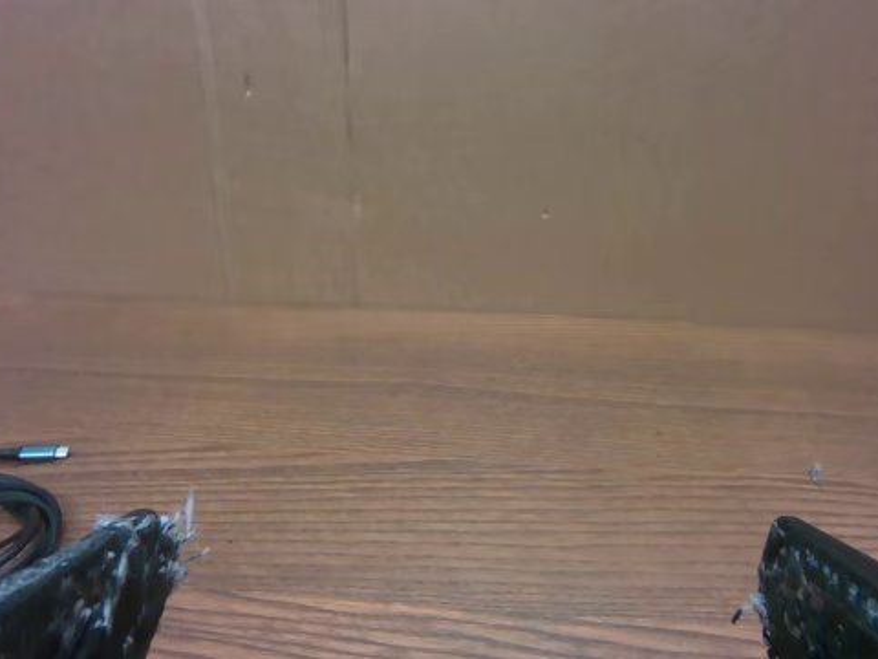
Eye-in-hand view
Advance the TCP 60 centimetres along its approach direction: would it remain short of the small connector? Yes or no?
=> no
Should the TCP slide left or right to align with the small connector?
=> Left, judging by the image.
